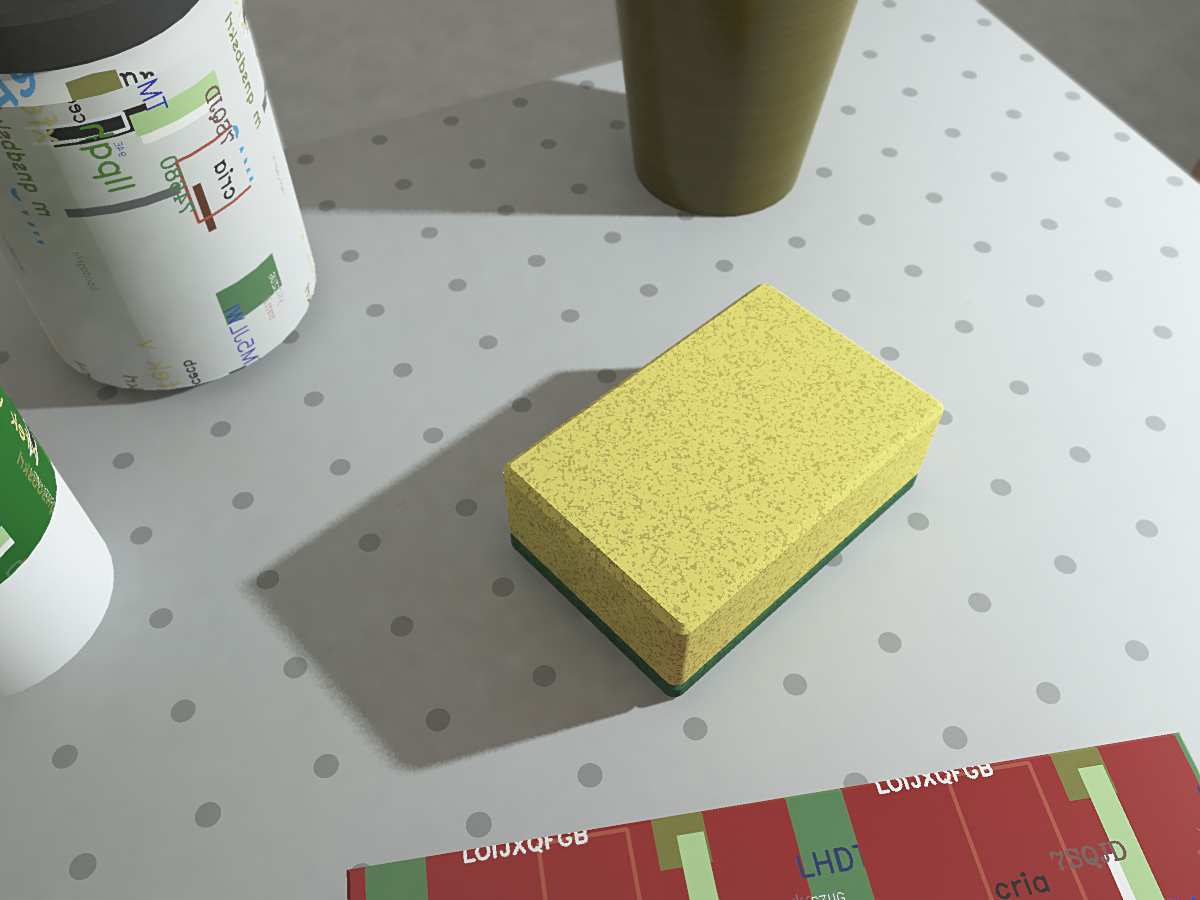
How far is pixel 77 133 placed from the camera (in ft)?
0.853

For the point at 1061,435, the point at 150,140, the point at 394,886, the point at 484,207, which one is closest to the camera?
the point at 394,886

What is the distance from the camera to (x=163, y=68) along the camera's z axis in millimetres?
261

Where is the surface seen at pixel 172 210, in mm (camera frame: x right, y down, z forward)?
(-112, -63, 286)

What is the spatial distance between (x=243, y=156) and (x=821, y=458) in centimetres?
17.5

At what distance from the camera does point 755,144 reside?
361 mm

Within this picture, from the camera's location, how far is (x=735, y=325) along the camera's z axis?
30.7 centimetres

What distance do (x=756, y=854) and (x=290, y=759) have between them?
11.9cm

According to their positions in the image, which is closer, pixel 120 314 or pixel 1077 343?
pixel 120 314

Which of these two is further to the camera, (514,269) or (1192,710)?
(514,269)

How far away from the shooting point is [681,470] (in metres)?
0.276

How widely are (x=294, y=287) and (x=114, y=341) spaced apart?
0.182ft

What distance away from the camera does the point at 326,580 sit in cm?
29.9

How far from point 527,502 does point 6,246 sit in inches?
6.31

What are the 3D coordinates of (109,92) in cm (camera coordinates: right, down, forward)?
(-11.5, -8.4, 25.6)

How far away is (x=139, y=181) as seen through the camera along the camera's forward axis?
0.276m

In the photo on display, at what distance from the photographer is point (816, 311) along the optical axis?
0.362 meters
